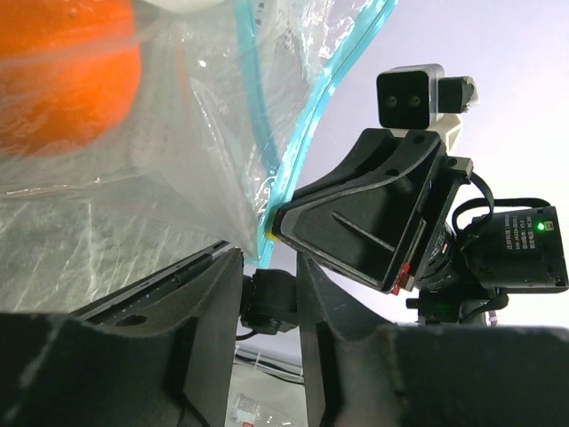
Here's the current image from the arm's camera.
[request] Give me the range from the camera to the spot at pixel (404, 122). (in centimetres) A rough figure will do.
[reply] 26 centimetres
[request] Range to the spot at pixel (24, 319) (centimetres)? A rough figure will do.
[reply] 3 centimetres
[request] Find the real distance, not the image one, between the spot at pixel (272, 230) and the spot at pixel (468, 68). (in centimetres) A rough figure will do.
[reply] 73 centimetres
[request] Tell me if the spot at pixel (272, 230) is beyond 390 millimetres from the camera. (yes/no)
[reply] no
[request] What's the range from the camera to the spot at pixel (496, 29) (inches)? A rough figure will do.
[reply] 27 inches
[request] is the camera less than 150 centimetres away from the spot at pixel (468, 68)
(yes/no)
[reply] yes
